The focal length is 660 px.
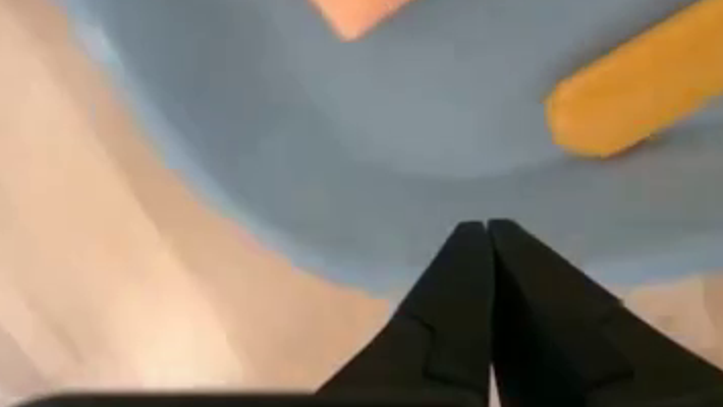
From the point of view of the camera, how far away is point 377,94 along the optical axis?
143mm

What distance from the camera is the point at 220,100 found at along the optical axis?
0.16m

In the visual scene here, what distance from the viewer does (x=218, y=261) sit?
18.8 centimetres

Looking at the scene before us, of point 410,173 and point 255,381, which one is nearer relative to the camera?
point 410,173

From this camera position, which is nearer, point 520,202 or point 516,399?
point 516,399

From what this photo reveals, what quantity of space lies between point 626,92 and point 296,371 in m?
0.13

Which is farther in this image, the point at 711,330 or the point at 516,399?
the point at 711,330

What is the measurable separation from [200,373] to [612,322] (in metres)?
0.17

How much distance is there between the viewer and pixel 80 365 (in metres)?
0.24

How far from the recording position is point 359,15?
0.392 feet

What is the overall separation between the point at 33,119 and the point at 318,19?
8.9 cm

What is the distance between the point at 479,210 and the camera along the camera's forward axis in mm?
150

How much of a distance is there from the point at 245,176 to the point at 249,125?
0.58 inches

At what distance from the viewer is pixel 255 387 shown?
8.49 inches

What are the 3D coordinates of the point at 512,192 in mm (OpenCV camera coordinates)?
(34, -3, 145)

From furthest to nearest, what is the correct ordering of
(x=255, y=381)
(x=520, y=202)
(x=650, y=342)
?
(x=255, y=381) → (x=520, y=202) → (x=650, y=342)

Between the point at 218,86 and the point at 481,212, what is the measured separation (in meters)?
0.07

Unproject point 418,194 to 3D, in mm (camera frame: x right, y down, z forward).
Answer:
(14, -2, 154)

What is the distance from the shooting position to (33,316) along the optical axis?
0.750 feet

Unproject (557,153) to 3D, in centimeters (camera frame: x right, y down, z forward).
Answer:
(4.2, -1.1, 13.7)

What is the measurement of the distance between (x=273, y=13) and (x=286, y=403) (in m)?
0.12

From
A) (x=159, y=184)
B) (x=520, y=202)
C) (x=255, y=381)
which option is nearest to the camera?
(x=520, y=202)

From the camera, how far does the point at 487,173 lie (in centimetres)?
14.5
